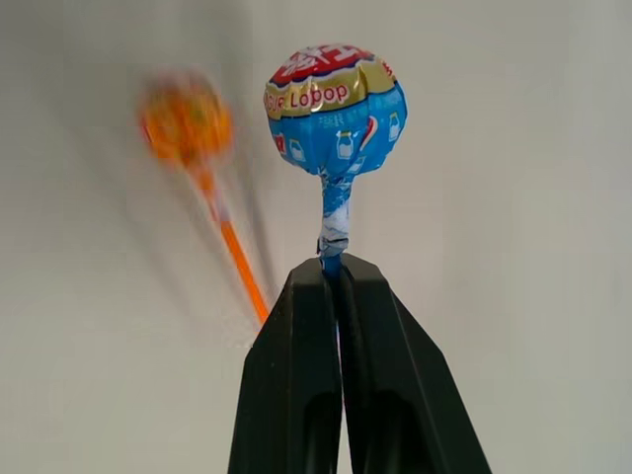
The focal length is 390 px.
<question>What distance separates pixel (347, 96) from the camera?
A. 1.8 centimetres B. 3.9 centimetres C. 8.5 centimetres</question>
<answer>C</answer>
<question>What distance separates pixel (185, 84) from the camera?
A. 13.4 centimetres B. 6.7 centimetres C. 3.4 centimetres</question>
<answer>A</answer>
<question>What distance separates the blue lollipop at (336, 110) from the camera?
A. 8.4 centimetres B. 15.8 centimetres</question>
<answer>A</answer>
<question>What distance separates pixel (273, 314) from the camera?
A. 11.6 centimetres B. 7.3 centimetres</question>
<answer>B</answer>
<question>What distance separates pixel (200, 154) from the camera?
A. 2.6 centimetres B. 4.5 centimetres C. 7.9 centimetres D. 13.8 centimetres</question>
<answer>D</answer>
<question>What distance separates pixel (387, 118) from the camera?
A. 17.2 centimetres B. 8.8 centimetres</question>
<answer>B</answer>
